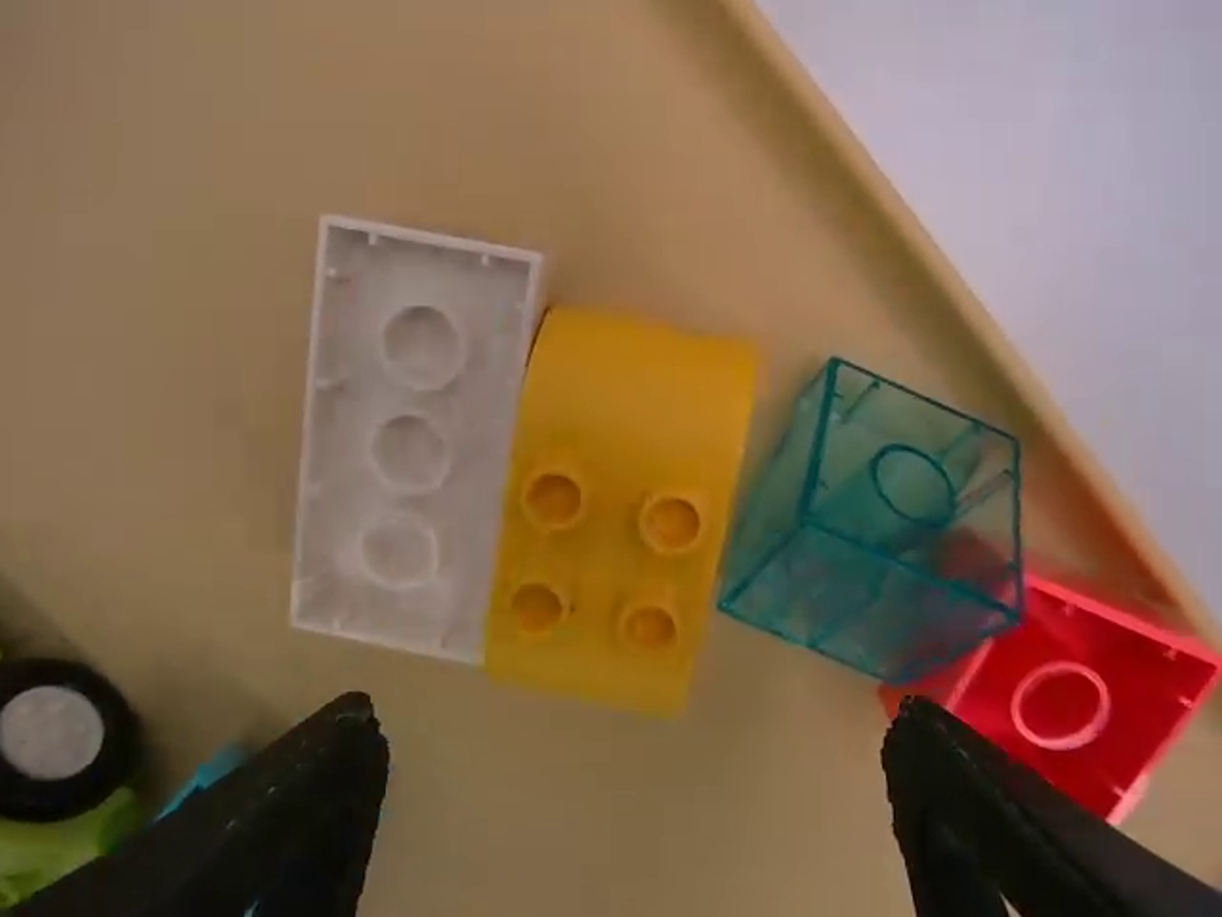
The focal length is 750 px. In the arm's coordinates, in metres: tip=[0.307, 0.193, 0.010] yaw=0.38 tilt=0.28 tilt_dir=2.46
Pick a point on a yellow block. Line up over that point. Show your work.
Yellow block: pixel (617, 514)
Where the gripper would land: (645, 681)
Error right in the image: about -0.004 m
Error up in the image: about 0.025 m
Image right, in the arm's axes = (cos(yaw), sin(yaw)) = (cos(0.38), sin(0.38)) = (0.929, 0.371)
Image up, in the arm's axes = (-sin(yaw), cos(yaw)) = (-0.371, 0.929)
Move = error right * image right + error up * image up = -0.004 * (0.929, 0.371) + 0.025 * (-0.371, 0.929) = (-0.013, 0.022) m
Target = tip + move = (0.307, 0.193) + (-0.013, 0.022) = (0.294, 0.215) m
Distance to move = sqrt((-0.013)^2 + 0.022^2) = 0.026 m
Already lined up (within 0.02 m)? 0.026 >= 0.02, so no
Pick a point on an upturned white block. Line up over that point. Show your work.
Upturned white block: pixel (413, 440)
Where the gripper would land: (645, 681)
Error right in the image: about -0.035 m
Error up in the image: about 0.034 m
Image right, in the arm's axes = (cos(yaw), sin(yaw)) = (cos(0.38), sin(0.38)) = (0.929, 0.371)
Image up, in the arm's axes = (-sin(yaw), cos(yaw)) = (-0.371, 0.929)
Move = error right * image right + error up * image up = -0.035 * (0.929, 0.371) + 0.034 * (-0.371, 0.929) = (-0.045, 0.019) m
Target = tip + move = (0.307, 0.193) + (-0.045, 0.019) = (0.262, 0.212) m
Distance to move = sqrt((-0.045)^2 + 0.019^2) = 0.049 m
Already lined up (within 0.02 m)? 0.049 >= 0.02, so no
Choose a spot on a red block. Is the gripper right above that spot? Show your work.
Red block: pixel (1074, 698)
Where the gripper would land: (645, 681)
Error right in the image: about 0.062 m
Error up in the image: about -0.002 m
Image right, in the arm's axes = (cos(yaw), sin(yaw)) = (cos(0.38), sin(0.38)) = (0.929, 0.371)
Image up, in the arm's axes = (-sin(yaw), cos(yaw)) = (-0.371, 0.929)
Move = error right * image right + error up * image up = 0.062 * (0.929, 0.371) + (-0.002) * (-0.371, 0.929) = (0.058, 0.021) m
Target = tip + move = (0.307, 0.193) + (0.058, 0.021) = (0.365, 0.214) m
Distance to move = sqrt(0.058^2 + 0.021^2) = 0.062 m
Lined up (within 0.02 m)? 0.062 >= 0.02, so no
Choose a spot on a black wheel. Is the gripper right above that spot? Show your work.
Black wheel: pixel (56, 742)
Where the gripper would land: (645, 681)
Error right in the image: about -0.101 m
Error up in the image: about -0.019 m
Image right, in the arm's axes = (cos(yaw), sin(yaw)) = (cos(0.38), sin(0.38)) = (0.929, 0.371)
Image up, in the arm's axes = (-sin(yaw), cos(yaw)) = (-0.371, 0.929)
Move = error right * image right + error up * image up = -0.101 * (0.929, 0.371) + (-0.019) * (-0.371, 0.929) = (-0.087, -0.055) m
Target = tip + move = (0.307, 0.193) + (-0.087, -0.055) = (0.220, 0.138) m
Distance to move = sqrt((-0.087)^2 + (-0.055)^2) = 0.103 m
Lined up (within 0.02 m)? 0.103 >= 0.02, so no
